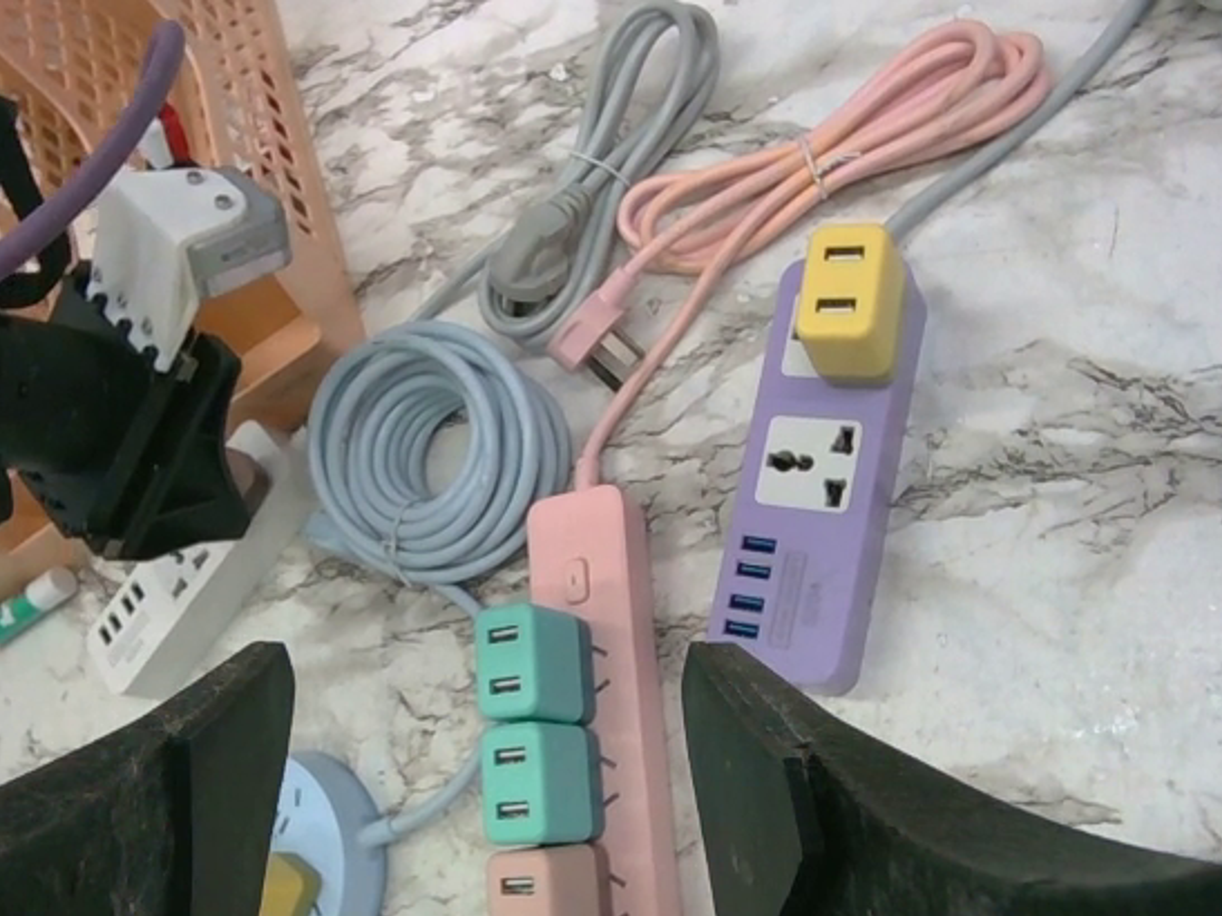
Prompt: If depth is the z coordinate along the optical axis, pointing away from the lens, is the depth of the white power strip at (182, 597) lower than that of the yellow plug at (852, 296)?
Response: no

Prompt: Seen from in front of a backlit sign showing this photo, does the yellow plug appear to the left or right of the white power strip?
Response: right

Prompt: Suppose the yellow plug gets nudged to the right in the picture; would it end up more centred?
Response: no

